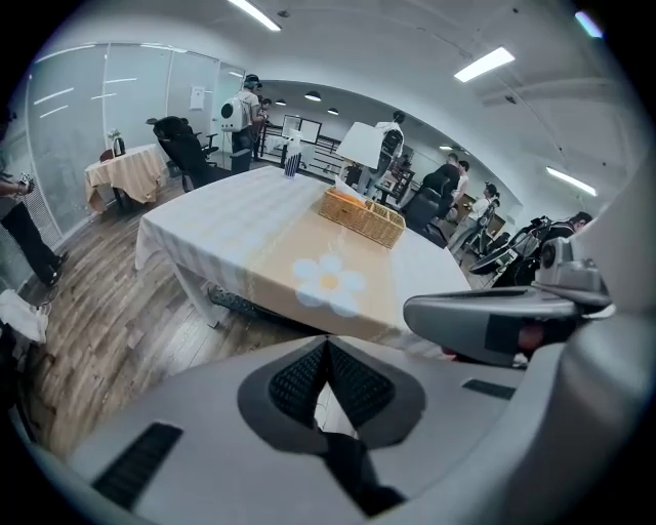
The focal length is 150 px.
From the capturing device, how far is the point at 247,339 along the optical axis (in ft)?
2.670

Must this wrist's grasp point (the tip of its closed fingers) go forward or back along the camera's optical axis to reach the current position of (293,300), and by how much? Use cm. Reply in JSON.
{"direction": "forward", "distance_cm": 20.7}

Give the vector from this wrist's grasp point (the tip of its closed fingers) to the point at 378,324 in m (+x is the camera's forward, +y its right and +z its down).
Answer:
(0.195, 0.101, 0.080)

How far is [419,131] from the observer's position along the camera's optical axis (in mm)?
2967

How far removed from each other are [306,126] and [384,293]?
135.60 inches

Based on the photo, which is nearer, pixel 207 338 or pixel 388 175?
pixel 207 338

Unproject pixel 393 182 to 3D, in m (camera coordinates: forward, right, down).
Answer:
(2.393, 1.140, -1.391)

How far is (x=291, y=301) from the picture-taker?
0.321m

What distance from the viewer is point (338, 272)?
369mm

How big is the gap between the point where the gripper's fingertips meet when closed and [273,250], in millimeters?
289

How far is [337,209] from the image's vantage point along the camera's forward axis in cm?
51.3

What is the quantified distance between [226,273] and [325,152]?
12.975 ft

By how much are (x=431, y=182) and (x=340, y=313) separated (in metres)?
1.506

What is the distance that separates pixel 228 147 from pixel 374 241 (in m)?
4.605

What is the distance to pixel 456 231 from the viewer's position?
2.546m

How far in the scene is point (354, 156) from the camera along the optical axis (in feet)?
1.949

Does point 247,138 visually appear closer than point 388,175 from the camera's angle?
Yes

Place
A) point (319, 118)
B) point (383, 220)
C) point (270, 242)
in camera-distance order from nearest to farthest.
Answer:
point (270, 242) → point (383, 220) → point (319, 118)

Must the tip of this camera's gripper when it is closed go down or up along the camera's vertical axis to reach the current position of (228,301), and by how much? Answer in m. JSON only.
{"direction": "down", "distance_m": 0.175}

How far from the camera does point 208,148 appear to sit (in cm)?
216.5

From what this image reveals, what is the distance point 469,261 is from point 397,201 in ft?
7.625

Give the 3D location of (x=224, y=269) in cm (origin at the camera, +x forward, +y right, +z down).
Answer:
(30.8, -22.9, 1.6)

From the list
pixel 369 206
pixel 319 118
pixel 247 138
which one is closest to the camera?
pixel 369 206

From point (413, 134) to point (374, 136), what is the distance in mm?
4275

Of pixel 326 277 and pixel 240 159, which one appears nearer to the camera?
pixel 326 277

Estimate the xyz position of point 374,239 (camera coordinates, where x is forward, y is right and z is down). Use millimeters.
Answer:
(526, 166, -79)

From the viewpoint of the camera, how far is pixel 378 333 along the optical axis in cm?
32.4
